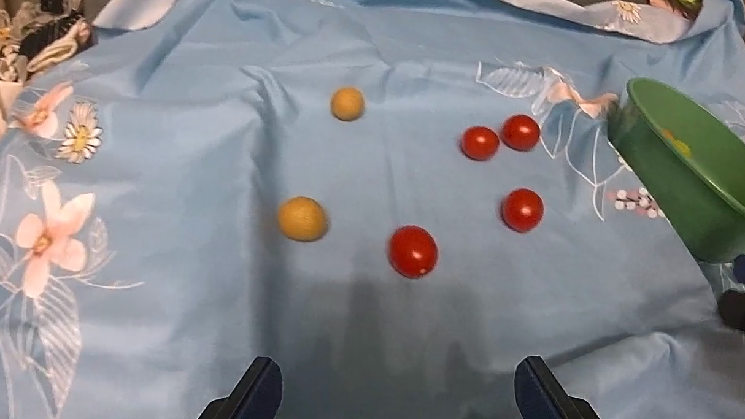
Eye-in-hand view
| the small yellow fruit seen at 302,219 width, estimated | 0.03 meters |
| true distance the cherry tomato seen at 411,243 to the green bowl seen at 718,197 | 0.22 meters |
